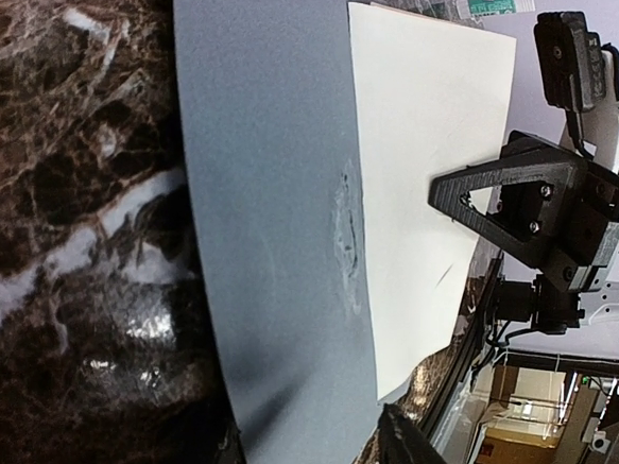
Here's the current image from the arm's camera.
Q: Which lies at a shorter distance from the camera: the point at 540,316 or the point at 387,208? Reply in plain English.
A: Of the point at 387,208 and the point at 540,316, the one nearer the lens is the point at 387,208.
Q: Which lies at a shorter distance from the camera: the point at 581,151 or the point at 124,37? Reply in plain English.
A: Of the point at 124,37 and the point at 581,151, the one nearer the lens is the point at 124,37.
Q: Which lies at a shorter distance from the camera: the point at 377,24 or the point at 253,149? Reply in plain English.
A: Of the point at 253,149 and the point at 377,24, the one nearer the lens is the point at 253,149.
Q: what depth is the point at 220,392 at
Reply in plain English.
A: The distance between the lens and the point at 220,392 is 9.1 cm.
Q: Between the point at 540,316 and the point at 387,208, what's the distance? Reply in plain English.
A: A straight line from the point at 540,316 to the point at 387,208 would be 42.8 cm long.
